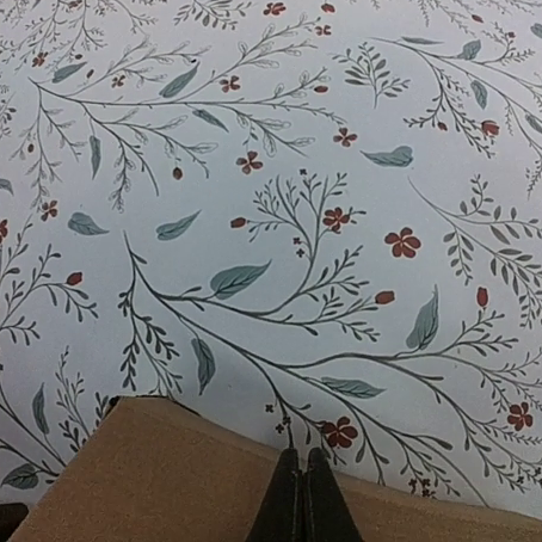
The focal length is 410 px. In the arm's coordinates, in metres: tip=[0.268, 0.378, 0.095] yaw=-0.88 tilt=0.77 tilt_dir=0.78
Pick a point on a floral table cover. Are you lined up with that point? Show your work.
Floral table cover: pixel (351, 211)
Where the gripper would land if it went straight down: (318, 431)
Error right in the image ≈ 0.020 m
Error up in the image ≈ 0.106 m
Image right, in the arm's axes = (cos(yaw), sin(yaw)) = (cos(-0.88), sin(-0.88)) = (0.637, -0.771)
Image up, in the arm's axes = (-sin(yaw), cos(yaw)) = (0.771, 0.637)
Move = error right × image right + error up × image up = 0.020 × (0.637, -0.771) + 0.106 × (0.771, 0.637) = (0.094, 0.052) m
Target = tip + move = (0.268, 0.378) + (0.094, 0.052) = (0.362, 0.430) m
Length of the move = √(0.094² + 0.052²) = 0.107 m
Lined up (within 0.02 m)? 0.107 ≥ 0.02, so no
